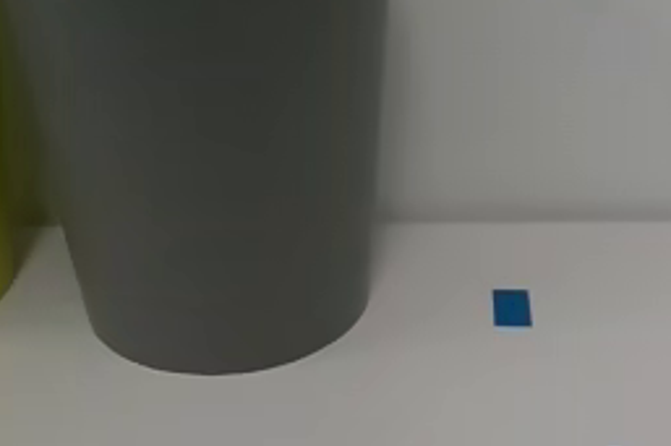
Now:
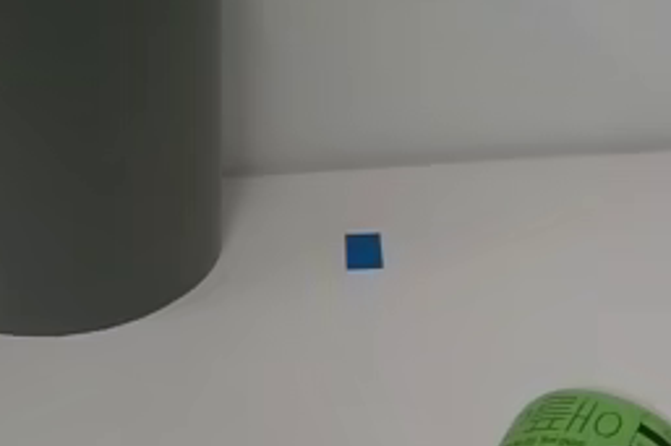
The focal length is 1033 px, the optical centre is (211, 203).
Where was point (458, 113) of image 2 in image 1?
[609, 171]
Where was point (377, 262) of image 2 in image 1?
[525, 320]
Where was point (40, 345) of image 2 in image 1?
[194, 383]
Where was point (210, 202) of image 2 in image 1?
[362, 252]
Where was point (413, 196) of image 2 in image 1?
[562, 254]
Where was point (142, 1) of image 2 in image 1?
[315, 60]
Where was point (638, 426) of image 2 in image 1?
out of view
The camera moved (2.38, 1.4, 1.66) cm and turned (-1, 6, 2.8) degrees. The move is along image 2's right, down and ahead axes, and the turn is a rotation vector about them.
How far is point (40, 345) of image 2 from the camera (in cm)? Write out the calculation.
In image 1: (194, 383)
Lens distortion: small
With the camera's turn undone = (194, 383) rotated by (1, -6, -2.8) degrees = (94, 369)
Disparity in x = 94 - 40 = 54 px
Pixels from centre = 94 - 211 = -117 px
Depth = (focal length · move right - pixels from centre · move ahead) / disparity = (1033 · 2.38 - (-117) · 1.66) / 54 = (2458.54 - (-194.22)) / 54 = 2652.76 / 54 = 49.1 cm
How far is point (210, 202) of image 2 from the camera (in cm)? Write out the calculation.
In image 1: (362, 252)
Lens distortion: small
With the camera's turn undone = (362, 252) rotated by (1, -6, -2.8) degrees = (255, 229)
Disparity in x = 255 - 210 = 45 px
Pixels from centre = 255 - 211 = 44 px
Depth = (focal length · move right - pixels from centre · move ahead) / disparity = (1033 · 2.38 - 44 · 1.66) / 45 = (2458.54 - 73.04) / 45 = 2385.5 / 45 = 53.0 cm
